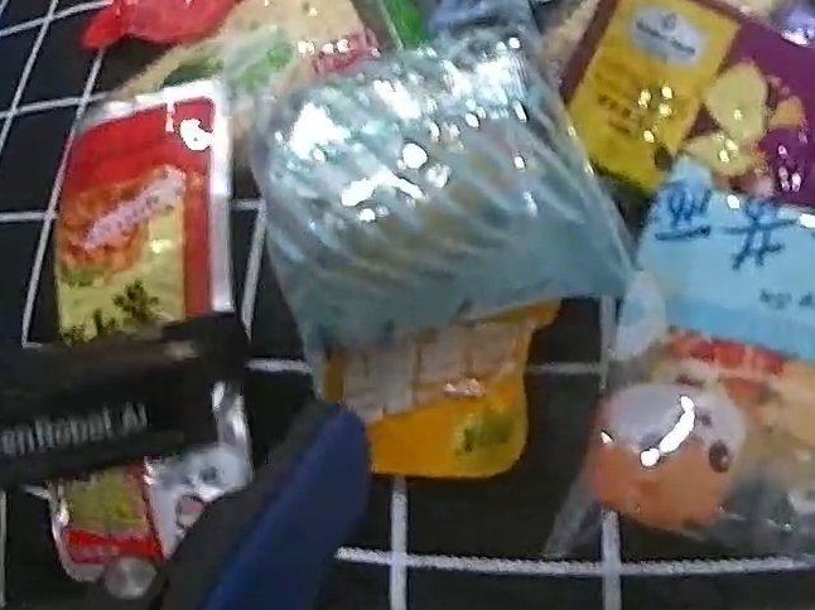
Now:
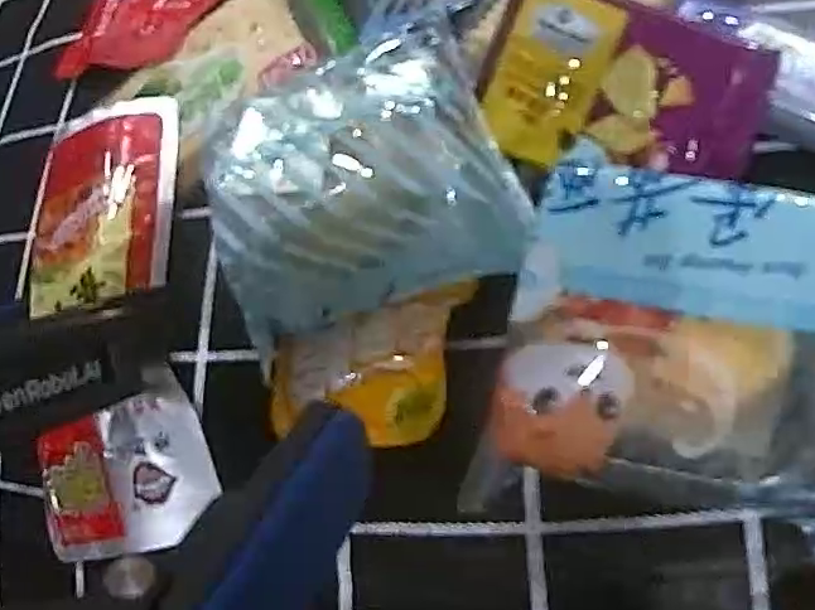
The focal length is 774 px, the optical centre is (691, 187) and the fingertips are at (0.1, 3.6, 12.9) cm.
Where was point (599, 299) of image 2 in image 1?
[711, 338]
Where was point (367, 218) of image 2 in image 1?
[445, 229]
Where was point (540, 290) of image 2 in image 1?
[645, 324]
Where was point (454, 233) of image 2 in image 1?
[538, 250]
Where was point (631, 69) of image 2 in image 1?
[739, 85]
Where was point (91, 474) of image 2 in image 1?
[125, 496]
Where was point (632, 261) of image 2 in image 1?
[747, 298]
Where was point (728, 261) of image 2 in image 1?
out of view
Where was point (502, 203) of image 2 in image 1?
[594, 221]
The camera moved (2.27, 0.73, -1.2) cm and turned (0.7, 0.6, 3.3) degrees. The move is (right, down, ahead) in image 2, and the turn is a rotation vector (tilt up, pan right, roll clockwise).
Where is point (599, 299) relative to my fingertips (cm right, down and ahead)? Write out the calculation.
Match in image 1: (711, 338)
Lens distortion: small
With the camera's turn undone = (711, 338) rotated by (-0.7, -0.6, -3.3) degrees = (712, 347)
Disparity in x = 712 - 599 = 113 px
Pixels from centre = 712 - 691 = 21 px
Depth = (focal length · move right - pixels from centre · move ahead) / disparity = (774 · 2.27 - 21 · (-1.2)) / 113 = (1756.98 - (-25.2)) / 113 = 1782.18 / 113 = 15.8 cm
Right of the camera = (x - centre x) · depth / focal length = (599 - 691) · 15.8 / 774 = -1.9 cm
Down from the camera = (y - centre y) · depth / focal length = (299 - 187) · 15.8 / 774 = 2.3 cm
From the fingertips = (right, down, depth) - fingertips = (-1.9, 2.3, 15.8) - (0.1, 3.6, 12.9) = (-2.0, -1.3, 2.9) cm
Would the fingertips close on that exact spot? no
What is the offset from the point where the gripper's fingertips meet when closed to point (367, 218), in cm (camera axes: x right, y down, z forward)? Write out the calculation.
Match in image 1: (445, 229)
Lens distortion: too large to triangulate
Estimated depth ≈ 17.1 cm
Right of the camera ≈ -7.6 cm
Down from the camera ≈ 0.7 cm
From the fingertips = (right, down, depth) - fingertips = (-7.6, 0.7, 17.1) - (0.1, 3.6, 12.9) = (-7.7, -2.9, 4.2) cm
Would the fingertips close on that exact spot? no
